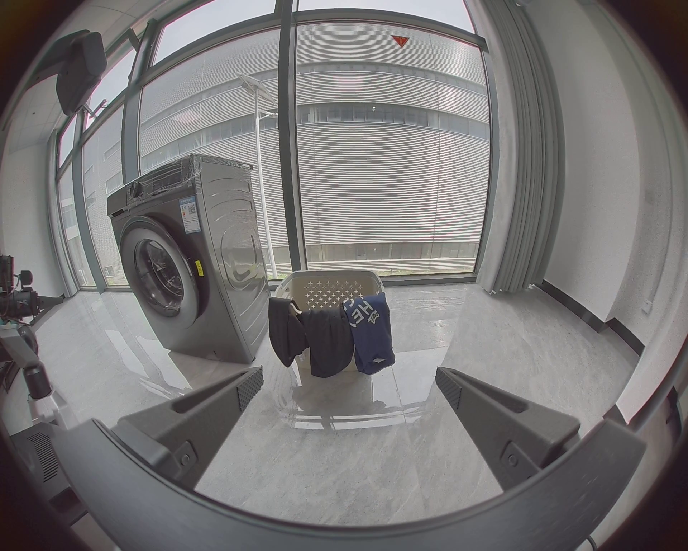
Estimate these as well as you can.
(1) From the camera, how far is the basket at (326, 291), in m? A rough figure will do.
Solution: About 0.83 meters.
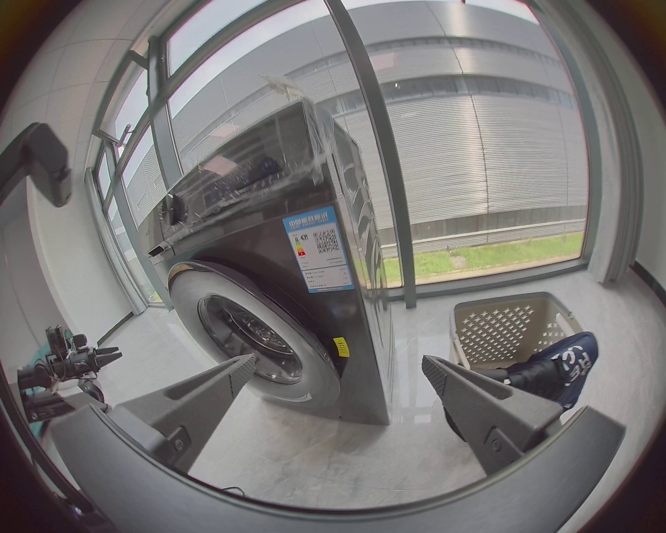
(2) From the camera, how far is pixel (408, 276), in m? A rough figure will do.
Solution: About 0.90 meters.
